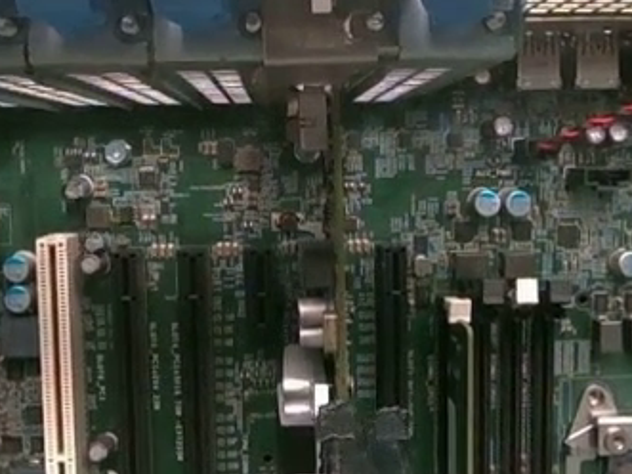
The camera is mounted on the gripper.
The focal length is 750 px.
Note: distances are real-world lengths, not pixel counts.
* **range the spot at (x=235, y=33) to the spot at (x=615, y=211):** 16.3 centimeters
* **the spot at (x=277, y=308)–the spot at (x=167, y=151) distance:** 6.0 centimeters
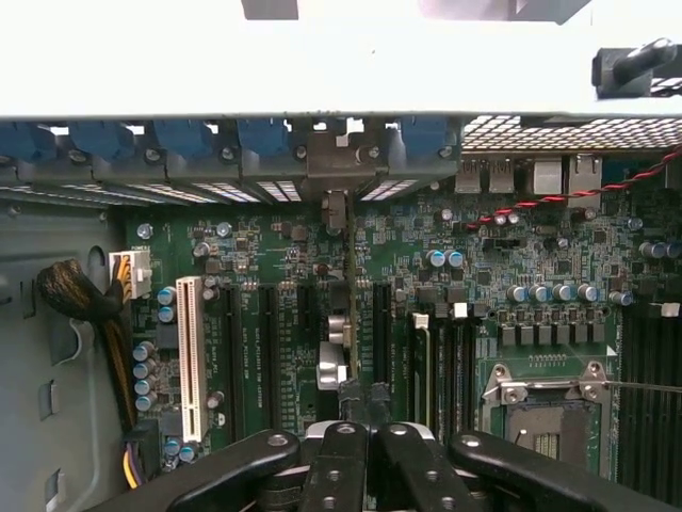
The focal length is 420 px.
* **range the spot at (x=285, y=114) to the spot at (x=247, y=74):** 0.9 centimeters
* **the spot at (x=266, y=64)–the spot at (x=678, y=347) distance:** 27.9 centimeters
